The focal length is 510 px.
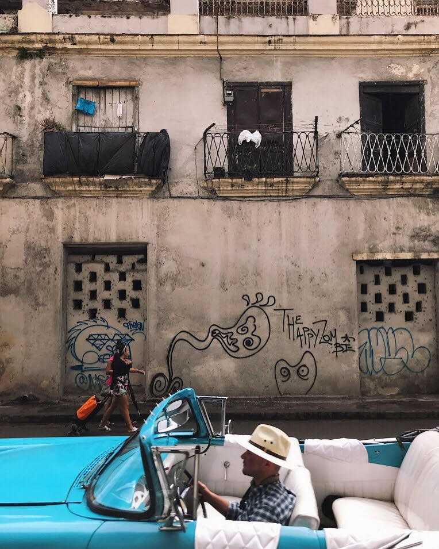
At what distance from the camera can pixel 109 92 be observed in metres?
12.0

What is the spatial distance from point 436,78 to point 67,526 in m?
12.7

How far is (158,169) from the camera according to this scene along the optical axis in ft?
37.4

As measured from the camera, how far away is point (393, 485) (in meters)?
3.91

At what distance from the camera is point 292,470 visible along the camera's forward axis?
3.55 meters

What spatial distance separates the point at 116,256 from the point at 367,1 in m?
8.49

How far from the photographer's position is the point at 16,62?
1187cm

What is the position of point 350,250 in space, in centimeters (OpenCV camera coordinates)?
(302, -55, 1177)

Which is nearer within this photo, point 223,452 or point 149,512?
point 149,512

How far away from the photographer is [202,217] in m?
11.8

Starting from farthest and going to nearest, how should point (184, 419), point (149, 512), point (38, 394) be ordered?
1. point (38, 394)
2. point (184, 419)
3. point (149, 512)

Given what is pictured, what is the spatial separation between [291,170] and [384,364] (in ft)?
16.1

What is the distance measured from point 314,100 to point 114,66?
15.5 ft

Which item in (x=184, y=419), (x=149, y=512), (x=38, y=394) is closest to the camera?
(x=149, y=512)

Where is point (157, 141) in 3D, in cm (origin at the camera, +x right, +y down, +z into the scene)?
(-139, -298, 1145)

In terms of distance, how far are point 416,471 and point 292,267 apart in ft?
27.0

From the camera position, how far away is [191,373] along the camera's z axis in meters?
11.4

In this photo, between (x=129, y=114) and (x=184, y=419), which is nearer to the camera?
(x=184, y=419)

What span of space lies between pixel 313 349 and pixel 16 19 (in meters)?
10.2

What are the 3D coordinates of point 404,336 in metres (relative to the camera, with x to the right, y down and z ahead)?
(4.23, 1.41, 11.72)

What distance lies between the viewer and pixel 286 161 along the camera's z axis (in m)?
11.7

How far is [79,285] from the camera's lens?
12.0 meters

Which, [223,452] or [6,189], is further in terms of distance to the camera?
[6,189]
